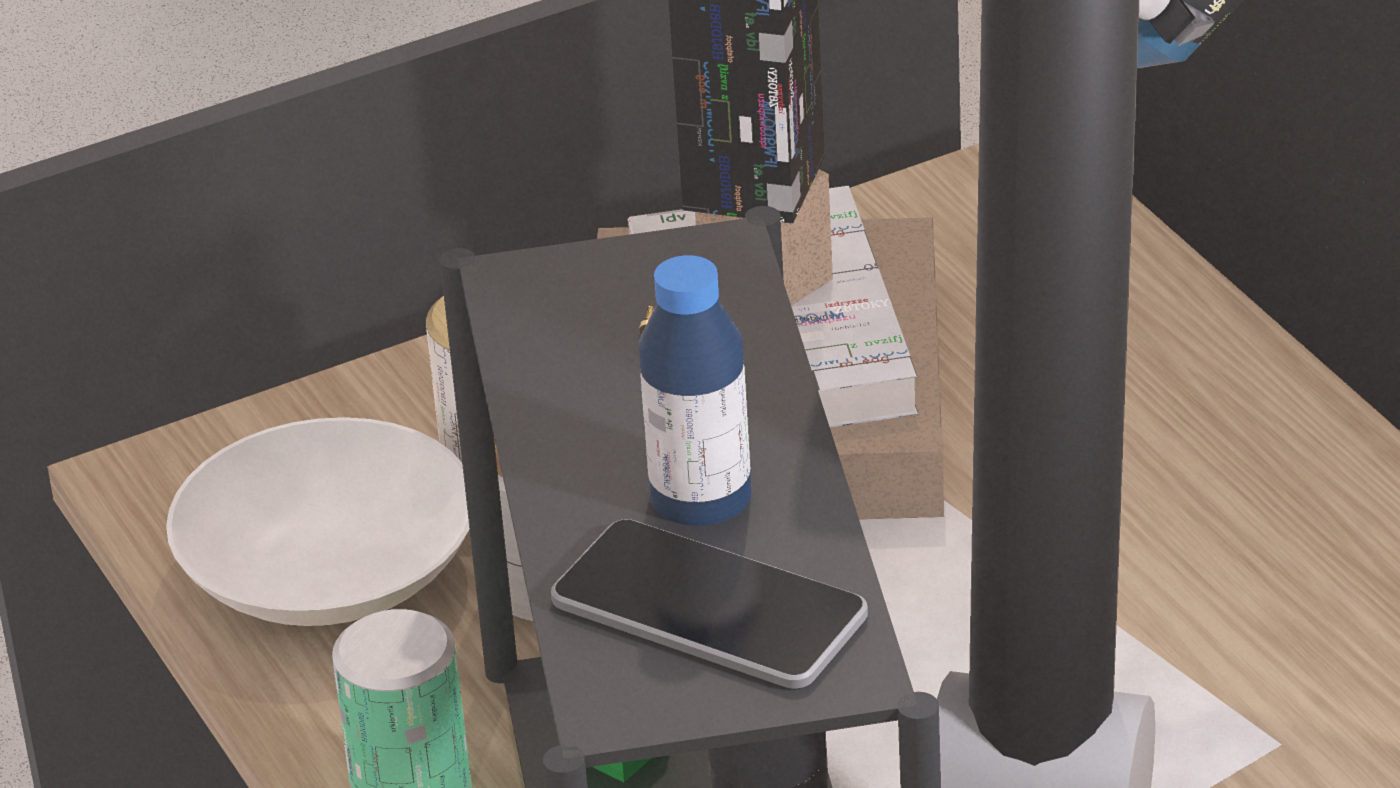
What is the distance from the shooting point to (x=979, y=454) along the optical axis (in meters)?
2.069

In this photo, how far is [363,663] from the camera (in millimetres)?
2286

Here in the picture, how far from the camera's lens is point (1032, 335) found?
2013 mm

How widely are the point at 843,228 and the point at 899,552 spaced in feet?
0.780

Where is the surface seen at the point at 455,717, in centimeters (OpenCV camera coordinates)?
(-13.2, 17.4, 231.1)

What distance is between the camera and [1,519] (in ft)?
9.254

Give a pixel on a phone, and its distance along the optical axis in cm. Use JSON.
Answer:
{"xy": [710, 603], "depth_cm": 203.3}

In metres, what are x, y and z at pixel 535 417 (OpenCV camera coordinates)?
(-0.083, 0.012, 2.171)

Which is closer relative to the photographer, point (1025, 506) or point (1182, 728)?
point (1025, 506)

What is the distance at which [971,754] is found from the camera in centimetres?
213.0

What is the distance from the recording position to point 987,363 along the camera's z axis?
6.682 feet

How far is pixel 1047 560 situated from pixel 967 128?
215.7cm

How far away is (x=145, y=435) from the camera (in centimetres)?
266.1

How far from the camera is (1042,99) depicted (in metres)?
1.955

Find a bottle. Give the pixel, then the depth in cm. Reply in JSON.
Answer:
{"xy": [694, 398], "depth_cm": 204.7}

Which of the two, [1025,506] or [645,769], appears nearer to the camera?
[1025,506]

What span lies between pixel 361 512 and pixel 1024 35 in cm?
76.1

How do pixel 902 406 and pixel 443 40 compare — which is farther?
pixel 443 40

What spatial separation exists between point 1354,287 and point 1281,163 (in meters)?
0.096
